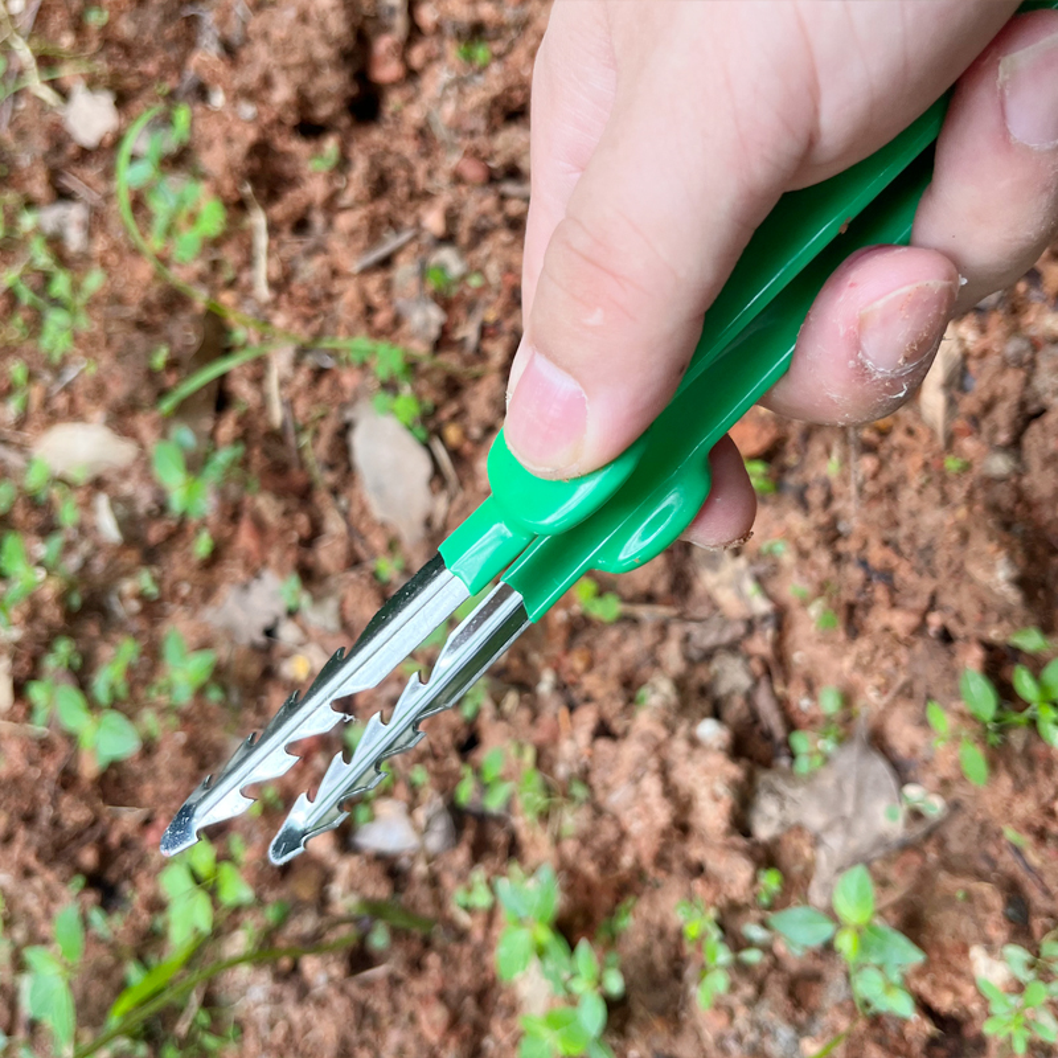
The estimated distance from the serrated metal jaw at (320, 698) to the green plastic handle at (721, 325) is 85 mm.
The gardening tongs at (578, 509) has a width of 30 mm.
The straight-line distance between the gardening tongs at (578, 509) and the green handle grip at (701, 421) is 30 mm.
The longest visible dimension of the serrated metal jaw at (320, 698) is 62 mm.
